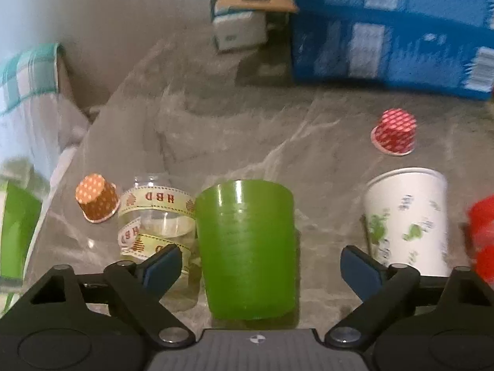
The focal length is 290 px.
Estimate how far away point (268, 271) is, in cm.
17.0
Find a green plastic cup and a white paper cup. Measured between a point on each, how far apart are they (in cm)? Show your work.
Green plastic cup: pixel (246, 230), depth ≈ 17.9 cm
White paper cup: pixel (405, 201), depth ≈ 18.0 cm
Difference across the image ≈ 10.7 cm
Depth difference = 18.0 − 17.9 = 0.1 cm
Distance = √(difference across the image² + depth difference²) = √(10.7² + 0.1²) = 10.7 cm
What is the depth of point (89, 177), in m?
0.271
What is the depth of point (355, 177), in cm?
27.6
